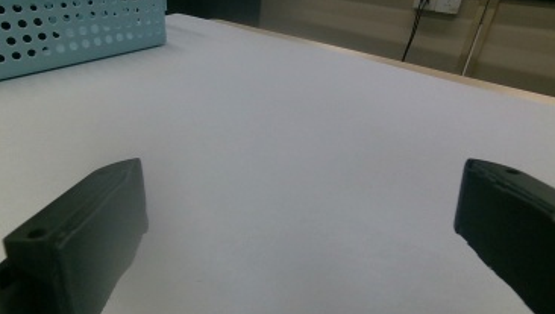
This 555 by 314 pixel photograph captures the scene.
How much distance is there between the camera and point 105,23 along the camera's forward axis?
393 millimetres

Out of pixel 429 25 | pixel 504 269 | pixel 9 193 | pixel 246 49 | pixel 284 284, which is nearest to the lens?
pixel 504 269

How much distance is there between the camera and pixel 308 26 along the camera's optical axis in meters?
1.58

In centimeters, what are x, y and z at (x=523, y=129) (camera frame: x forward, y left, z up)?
(31.5, -23.4, 2.6)

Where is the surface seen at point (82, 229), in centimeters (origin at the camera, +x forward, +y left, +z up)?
(6.0, 3.6, -1.3)

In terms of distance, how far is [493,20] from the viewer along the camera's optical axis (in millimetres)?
1225

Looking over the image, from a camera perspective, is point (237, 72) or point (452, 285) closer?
point (452, 285)

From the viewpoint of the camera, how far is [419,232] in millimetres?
198

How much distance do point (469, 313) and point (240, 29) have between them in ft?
1.76

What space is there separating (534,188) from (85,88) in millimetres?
377

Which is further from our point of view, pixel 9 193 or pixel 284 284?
pixel 9 193

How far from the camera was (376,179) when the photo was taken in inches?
9.37

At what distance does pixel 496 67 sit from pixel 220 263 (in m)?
1.49

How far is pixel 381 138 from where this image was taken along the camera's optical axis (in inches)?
11.30

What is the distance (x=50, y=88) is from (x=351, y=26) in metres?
1.39

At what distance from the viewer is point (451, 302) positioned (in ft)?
0.53

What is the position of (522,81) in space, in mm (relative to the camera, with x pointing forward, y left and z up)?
(1277, -946, 294)

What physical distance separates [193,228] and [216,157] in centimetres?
7.3

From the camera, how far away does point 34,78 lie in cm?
35.4

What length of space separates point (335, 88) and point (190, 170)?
0.21m

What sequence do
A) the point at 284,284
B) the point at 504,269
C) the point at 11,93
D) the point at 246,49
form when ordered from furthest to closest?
the point at 246,49 → the point at 11,93 → the point at 284,284 → the point at 504,269

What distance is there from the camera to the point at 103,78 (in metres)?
0.36

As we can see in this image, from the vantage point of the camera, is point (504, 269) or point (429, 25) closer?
point (504, 269)
